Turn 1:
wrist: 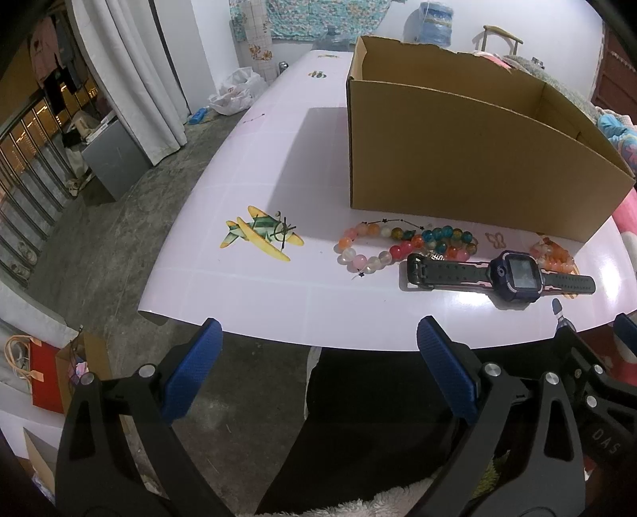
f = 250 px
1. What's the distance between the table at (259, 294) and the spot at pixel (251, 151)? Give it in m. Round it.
About 0.20 m apart.
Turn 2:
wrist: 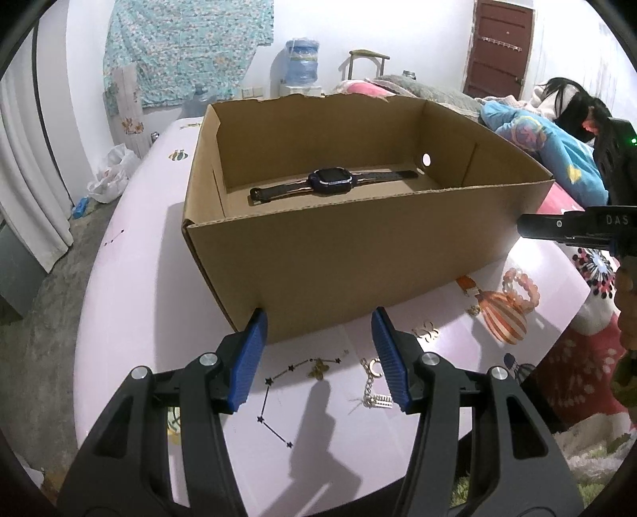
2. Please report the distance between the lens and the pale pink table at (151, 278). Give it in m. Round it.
About 0.19 m.
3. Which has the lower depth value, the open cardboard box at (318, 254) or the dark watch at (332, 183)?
The open cardboard box is nearer.
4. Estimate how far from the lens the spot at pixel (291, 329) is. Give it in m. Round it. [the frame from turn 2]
The camera is 0.15 m from the spot at pixel (291, 329).
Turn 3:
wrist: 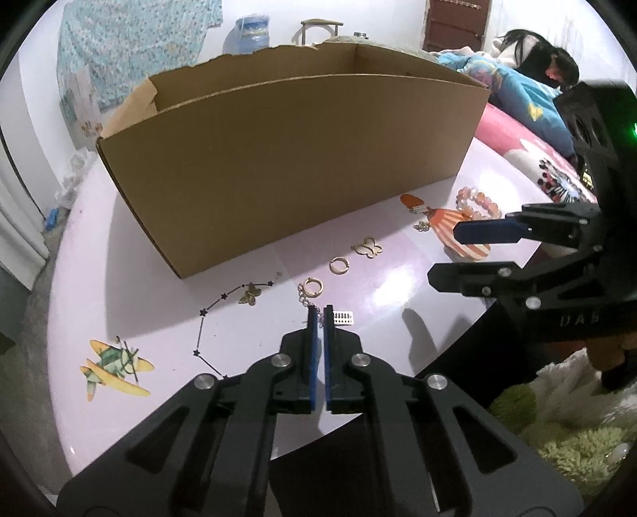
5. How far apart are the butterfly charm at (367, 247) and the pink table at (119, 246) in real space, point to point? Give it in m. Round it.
About 0.22 m apart.
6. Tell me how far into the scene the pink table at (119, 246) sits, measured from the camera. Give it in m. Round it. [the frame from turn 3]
About 0.17 m from the camera.
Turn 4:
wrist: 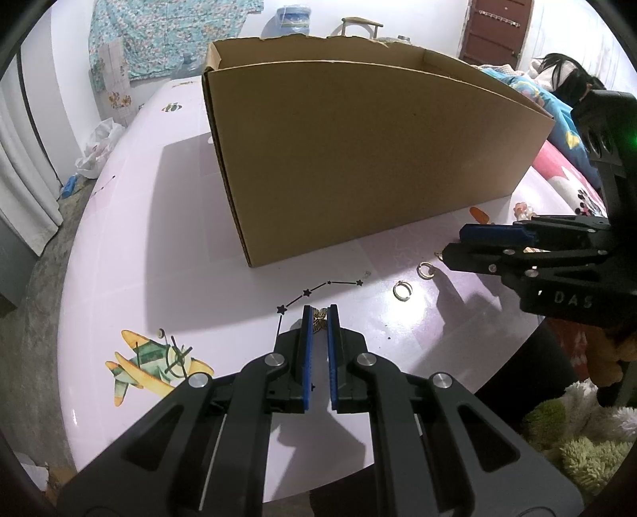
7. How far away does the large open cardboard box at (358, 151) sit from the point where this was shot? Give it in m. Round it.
Maybe 0.10 m.
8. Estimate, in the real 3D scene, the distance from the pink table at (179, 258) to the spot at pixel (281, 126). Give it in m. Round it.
approx 0.11 m
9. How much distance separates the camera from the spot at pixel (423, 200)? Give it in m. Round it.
About 0.15 m.
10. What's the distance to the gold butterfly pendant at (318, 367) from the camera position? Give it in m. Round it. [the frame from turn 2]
0.15 m from the camera.
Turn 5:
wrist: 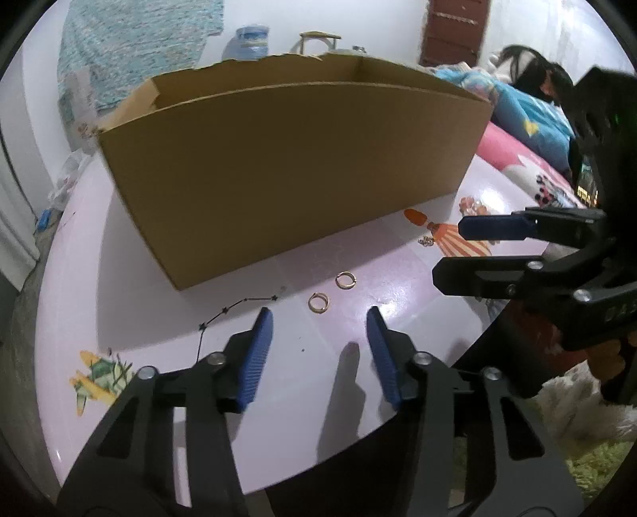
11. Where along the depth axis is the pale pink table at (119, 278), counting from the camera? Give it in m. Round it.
Around 0.14 m.
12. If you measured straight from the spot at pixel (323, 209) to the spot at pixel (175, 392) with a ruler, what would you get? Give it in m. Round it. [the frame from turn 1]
I'd say 0.20 m.
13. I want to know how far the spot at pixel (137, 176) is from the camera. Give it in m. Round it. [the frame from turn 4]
Approximately 0.19 m.
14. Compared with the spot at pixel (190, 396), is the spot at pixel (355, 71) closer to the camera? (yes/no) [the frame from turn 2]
No
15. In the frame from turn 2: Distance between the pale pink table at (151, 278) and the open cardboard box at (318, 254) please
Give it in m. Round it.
It comes to 0.18 m.
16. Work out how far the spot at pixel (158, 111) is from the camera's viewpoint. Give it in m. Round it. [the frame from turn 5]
Roughly 0.06 m from the viewpoint.
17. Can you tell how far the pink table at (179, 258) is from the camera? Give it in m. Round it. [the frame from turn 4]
That's 0.14 m.
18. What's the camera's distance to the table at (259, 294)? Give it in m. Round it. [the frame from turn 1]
Roughly 0.19 m from the viewpoint.
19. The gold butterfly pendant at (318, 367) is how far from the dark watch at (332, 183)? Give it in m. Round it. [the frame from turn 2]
~0.20 m
